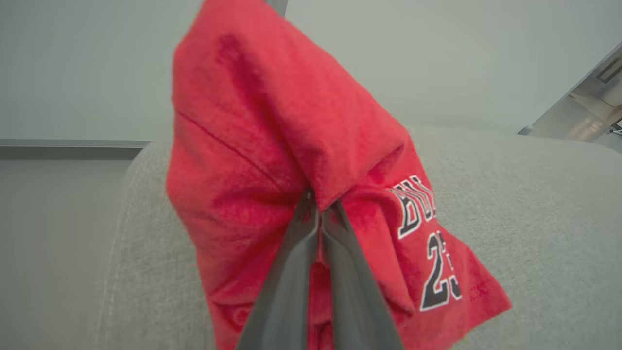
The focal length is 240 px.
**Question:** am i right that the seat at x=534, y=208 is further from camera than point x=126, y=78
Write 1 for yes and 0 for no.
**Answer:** 0

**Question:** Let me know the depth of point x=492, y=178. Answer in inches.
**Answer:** Estimated at 9.6in.

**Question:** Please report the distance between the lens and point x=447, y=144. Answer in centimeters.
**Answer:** It's 27.8cm away.

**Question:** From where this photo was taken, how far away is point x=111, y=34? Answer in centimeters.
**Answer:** That's 34.9cm.

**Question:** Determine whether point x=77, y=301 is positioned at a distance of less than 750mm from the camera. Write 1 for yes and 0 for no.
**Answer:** 1

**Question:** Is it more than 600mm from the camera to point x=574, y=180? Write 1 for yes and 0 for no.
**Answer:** 0

